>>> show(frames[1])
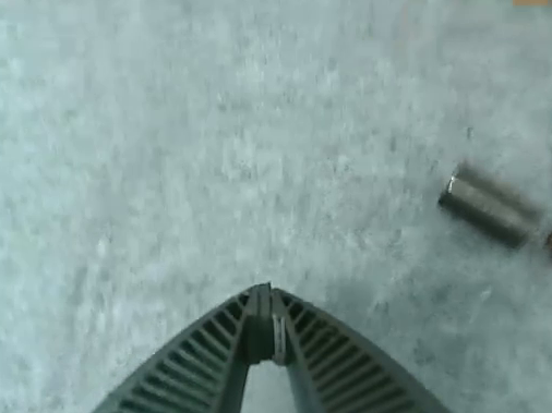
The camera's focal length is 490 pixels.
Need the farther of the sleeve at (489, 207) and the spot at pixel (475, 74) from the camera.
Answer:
spot at pixel (475, 74)
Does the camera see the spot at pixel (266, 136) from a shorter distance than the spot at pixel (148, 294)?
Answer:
No
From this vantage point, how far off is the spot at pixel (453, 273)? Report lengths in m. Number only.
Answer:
0.183
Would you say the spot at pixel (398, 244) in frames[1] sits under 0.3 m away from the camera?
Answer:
Yes
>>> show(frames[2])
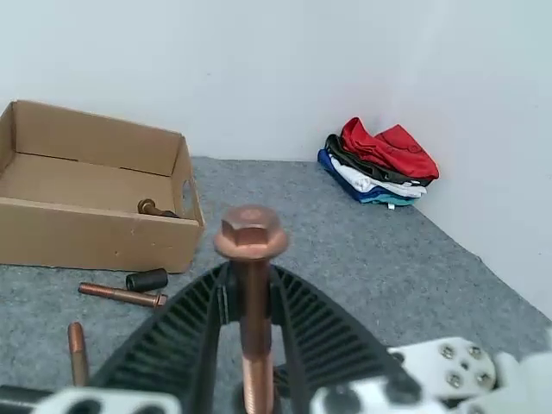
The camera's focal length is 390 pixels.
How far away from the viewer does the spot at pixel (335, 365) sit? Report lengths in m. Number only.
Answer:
0.081
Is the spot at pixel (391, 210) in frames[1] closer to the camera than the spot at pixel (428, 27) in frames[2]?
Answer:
Yes
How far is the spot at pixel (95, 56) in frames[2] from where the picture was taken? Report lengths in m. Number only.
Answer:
0.445
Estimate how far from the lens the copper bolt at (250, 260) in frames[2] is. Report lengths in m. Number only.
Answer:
0.113
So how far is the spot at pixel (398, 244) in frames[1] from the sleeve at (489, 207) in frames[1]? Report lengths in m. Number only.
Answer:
0.036
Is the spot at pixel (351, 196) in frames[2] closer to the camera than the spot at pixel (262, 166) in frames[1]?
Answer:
No
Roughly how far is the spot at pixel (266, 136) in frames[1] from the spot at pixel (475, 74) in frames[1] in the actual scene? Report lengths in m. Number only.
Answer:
0.101
